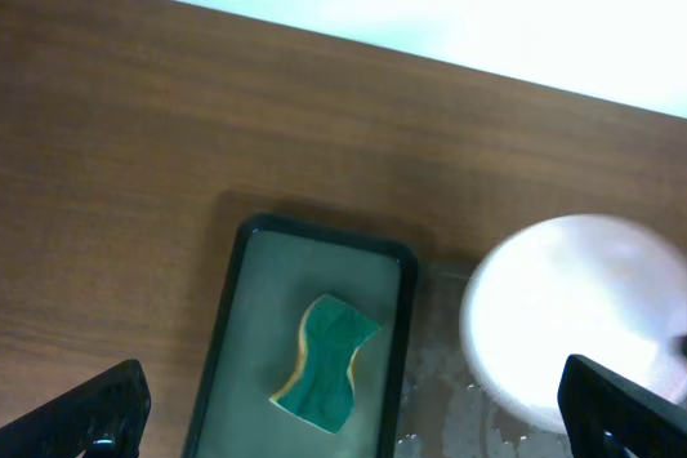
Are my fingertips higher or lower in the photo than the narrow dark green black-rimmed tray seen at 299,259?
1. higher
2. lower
2.
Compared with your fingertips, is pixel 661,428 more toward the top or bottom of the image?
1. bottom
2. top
1.
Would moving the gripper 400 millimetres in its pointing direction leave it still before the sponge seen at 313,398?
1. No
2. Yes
1.
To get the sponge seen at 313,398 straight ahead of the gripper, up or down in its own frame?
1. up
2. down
2.
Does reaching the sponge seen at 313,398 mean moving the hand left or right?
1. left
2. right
1.
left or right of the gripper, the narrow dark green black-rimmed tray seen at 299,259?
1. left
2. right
1.
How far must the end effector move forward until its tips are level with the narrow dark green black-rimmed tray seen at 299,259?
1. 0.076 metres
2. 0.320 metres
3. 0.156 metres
2.
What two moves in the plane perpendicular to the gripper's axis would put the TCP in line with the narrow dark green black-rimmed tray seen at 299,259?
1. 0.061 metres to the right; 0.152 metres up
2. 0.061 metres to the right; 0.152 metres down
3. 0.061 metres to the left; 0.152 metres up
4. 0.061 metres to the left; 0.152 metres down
4.
